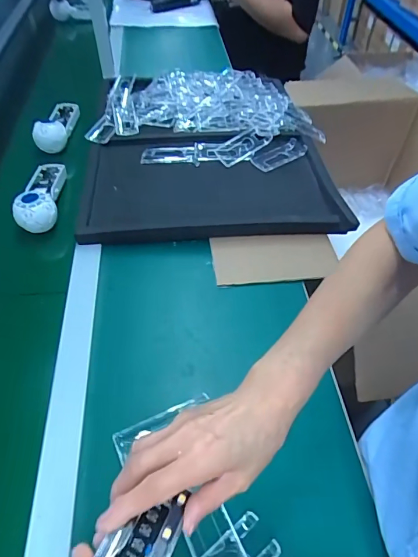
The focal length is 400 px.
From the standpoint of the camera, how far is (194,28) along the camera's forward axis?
1.408 metres

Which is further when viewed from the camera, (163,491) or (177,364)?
(177,364)

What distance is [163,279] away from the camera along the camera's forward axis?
583 mm

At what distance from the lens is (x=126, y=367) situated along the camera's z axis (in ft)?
1.585

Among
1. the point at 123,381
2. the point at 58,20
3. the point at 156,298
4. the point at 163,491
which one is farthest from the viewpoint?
the point at 58,20

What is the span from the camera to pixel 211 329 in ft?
1.759

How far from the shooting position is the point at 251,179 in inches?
28.82

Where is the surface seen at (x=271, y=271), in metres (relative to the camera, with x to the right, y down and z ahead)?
(0.092, -0.010, 0.600)

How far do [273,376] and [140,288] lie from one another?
0.994ft

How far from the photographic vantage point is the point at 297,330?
33.5 cm

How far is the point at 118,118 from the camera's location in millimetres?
869

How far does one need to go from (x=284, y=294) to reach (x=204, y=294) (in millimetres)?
116

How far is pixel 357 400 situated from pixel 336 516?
242 mm

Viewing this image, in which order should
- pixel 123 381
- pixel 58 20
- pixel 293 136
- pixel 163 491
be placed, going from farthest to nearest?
pixel 58 20 > pixel 293 136 > pixel 123 381 > pixel 163 491

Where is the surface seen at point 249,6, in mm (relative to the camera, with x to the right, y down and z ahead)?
(147, -992, 1480)

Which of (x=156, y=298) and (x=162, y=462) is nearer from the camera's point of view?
(x=162, y=462)

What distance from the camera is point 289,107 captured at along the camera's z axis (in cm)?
85.9

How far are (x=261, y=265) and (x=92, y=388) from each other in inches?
11.62

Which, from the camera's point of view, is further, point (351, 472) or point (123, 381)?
point (123, 381)

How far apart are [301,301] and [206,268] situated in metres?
0.149

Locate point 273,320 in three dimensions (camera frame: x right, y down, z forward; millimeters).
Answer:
(88, 57, 552)

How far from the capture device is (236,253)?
61.8 cm

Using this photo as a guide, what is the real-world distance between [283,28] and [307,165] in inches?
34.52
